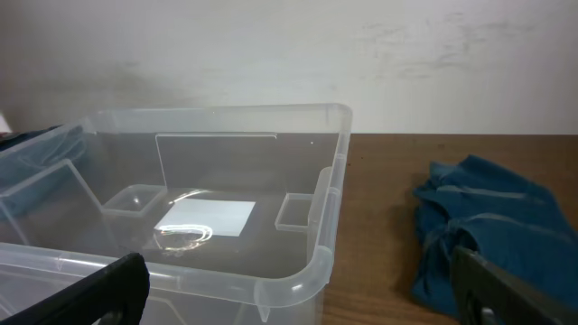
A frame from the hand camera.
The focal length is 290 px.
How far do I need to slide sideways to line up with the container seen at [197, 188]? [centimetres] No need to be exact. Use signs: + is right. -> -15
Measured only along the gripper's pointing direction, how far away from the fingertips is the container seen at [197, 188]? [centimetres] No need to be exact. -> 34
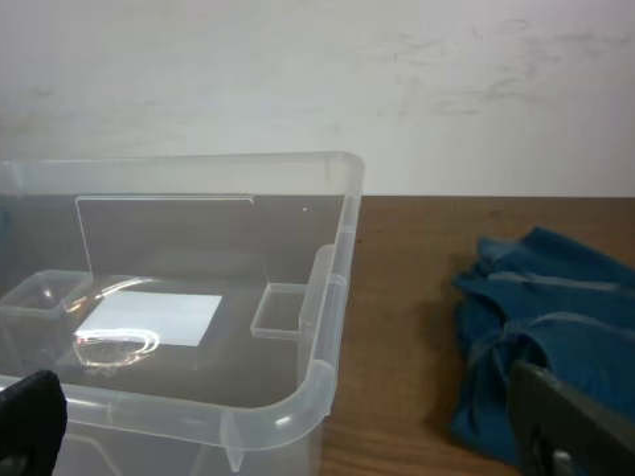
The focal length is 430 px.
How far do I need to slide sideways to line up with the container seen at [140, 275]? [centimetres] No need to be exact. Use signs: + is right. -> -14
Measured only along the gripper's pointing direction, how far away from the fingertips is the container seen at [140, 275]? [centimetres] No need to be exact. -> 34
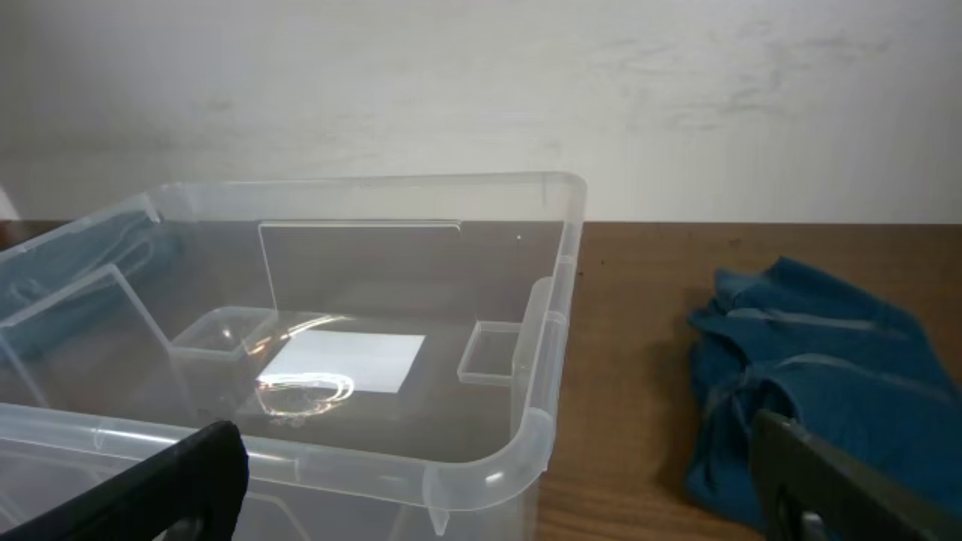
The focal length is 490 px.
How far do I need to slide sideways to line up with the container seen at [332, 313]? [centimetres] No need to be exact. Use signs: + is right. -> -14
Measured only along the gripper's pointing direction, how far away from the fingertips is the container seen at [332, 313]? [centimetres] No need to be exact. -> 34
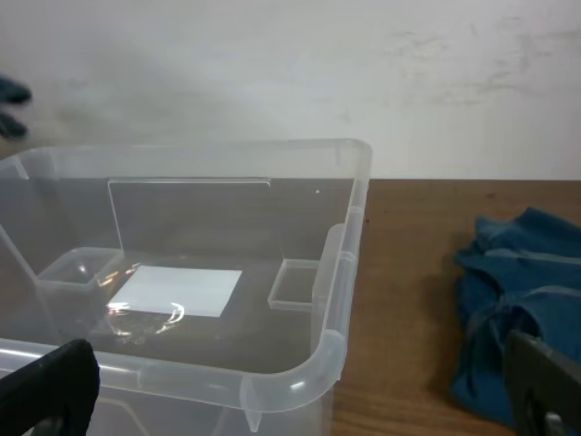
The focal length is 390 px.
How far do I need to slide sideways to line up with the container seen at [164, 252]? [centimetres] No need to be exact. Count right as positive. -> -15
Measured only along the gripper's pointing direction, how far away from the fingertips is the container seen at [164, 252]? [centimetres] No need to be exact. -> 34
